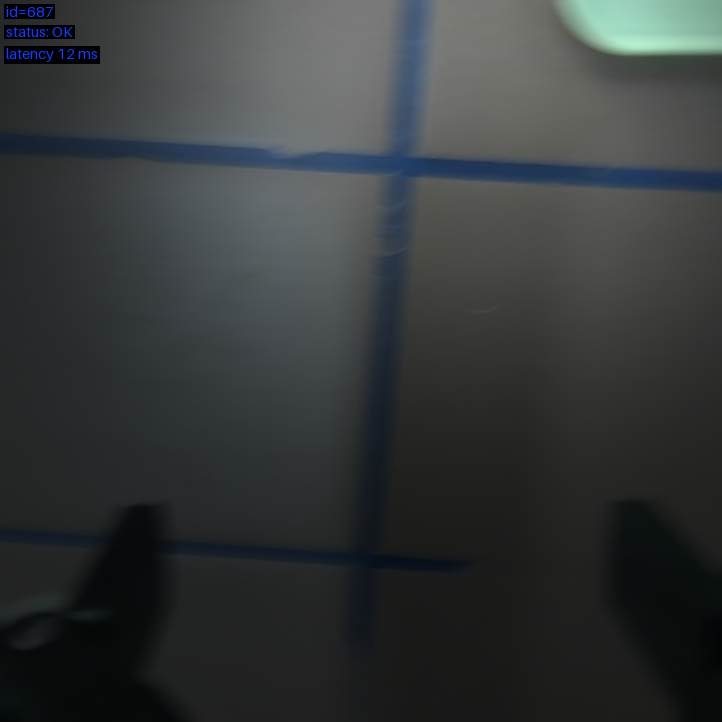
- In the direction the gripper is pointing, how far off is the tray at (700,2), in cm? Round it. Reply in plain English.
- Roughly 22 cm.
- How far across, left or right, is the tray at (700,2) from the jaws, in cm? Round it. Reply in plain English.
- Something like 15 cm right.
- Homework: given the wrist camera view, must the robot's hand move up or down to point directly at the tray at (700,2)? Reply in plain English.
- Shift up.
